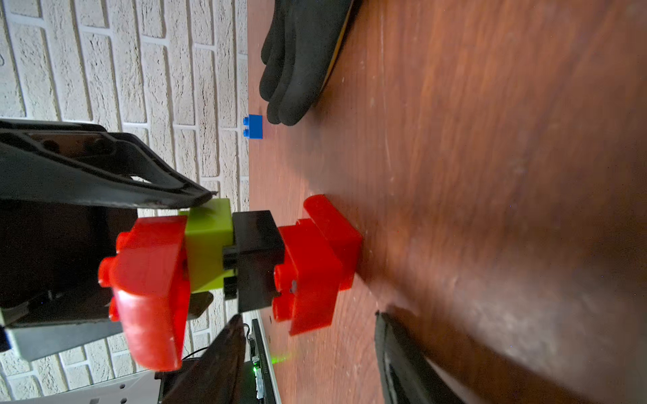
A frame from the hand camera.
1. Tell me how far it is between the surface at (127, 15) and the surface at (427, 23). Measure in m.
0.597 m
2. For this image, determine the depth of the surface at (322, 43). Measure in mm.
104 mm
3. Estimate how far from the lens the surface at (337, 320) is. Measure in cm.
12.8 cm
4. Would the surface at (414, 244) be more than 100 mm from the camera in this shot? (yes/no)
no
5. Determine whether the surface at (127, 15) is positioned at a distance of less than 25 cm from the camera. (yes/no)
no
